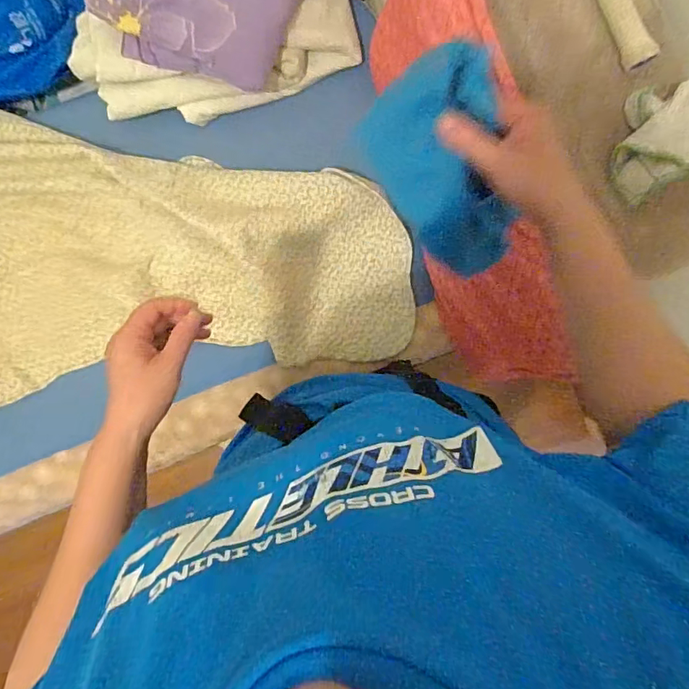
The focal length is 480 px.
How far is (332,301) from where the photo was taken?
0.89 m

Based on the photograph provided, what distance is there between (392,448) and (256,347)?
0.65m

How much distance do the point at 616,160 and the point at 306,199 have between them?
49.8cm

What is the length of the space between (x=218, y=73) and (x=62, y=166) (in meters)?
0.36

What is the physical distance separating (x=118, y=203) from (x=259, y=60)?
36.6 centimetres

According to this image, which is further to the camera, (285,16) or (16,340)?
(16,340)

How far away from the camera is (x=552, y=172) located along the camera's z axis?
586 millimetres

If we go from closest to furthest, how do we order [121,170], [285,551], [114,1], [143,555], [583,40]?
[285,551]
[143,555]
[583,40]
[114,1]
[121,170]

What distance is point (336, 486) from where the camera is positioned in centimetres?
27.3

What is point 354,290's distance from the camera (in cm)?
89.0

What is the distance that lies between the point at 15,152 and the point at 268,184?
0.48 metres

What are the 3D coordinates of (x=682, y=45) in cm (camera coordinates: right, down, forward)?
(38.0, -33.7, 50.6)

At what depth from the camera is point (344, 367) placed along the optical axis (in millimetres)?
894

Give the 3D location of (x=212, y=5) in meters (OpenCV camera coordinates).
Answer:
(-0.211, -0.543, 0.725)

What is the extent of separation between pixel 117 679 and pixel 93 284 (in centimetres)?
82.1

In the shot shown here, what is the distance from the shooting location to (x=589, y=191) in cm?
55.4

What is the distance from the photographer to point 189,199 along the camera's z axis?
33.49 inches

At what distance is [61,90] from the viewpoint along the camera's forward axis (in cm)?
98.3

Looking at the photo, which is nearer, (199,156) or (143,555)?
(143,555)

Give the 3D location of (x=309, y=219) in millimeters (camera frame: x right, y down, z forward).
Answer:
(-62, -224, 840)

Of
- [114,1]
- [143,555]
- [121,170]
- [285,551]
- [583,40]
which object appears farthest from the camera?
[121,170]

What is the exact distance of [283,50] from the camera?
2.609ft

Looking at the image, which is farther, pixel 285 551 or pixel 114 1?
pixel 114 1
